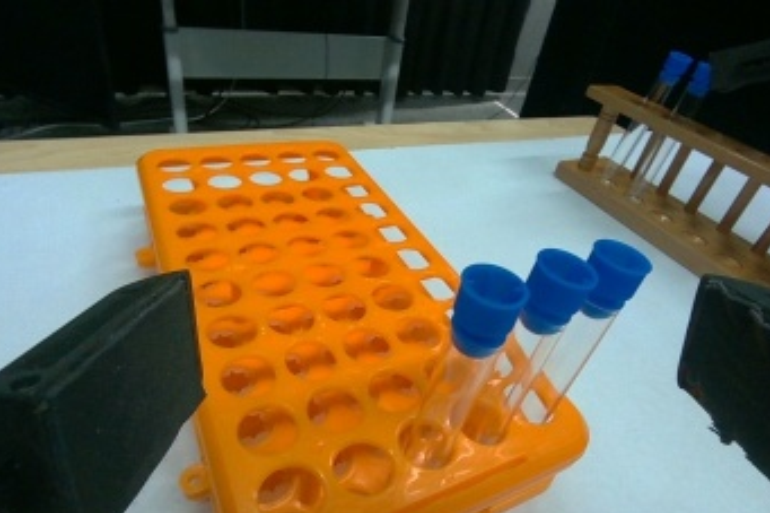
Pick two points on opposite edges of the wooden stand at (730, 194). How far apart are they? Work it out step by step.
Real size: about 9.1 cm
Opposite edges: (695, 272), (751, 149)
Size in pixels = sqrt((751 - 695)^2 + (272 - 149)^2) = 135 px
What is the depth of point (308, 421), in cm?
15.7
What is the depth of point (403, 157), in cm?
43.9
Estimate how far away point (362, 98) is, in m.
2.350
